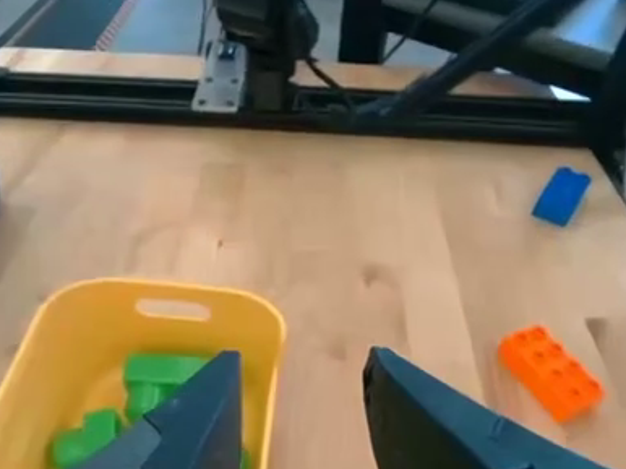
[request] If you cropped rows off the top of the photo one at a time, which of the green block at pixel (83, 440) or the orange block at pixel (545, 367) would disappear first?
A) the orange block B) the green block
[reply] A) the orange block
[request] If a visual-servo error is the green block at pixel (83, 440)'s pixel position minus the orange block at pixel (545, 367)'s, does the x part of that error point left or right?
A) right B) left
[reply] B) left
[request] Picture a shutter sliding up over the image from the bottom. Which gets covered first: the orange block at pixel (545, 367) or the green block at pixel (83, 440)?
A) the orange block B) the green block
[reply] B) the green block
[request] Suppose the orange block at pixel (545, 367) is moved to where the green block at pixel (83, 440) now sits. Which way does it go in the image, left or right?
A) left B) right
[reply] A) left
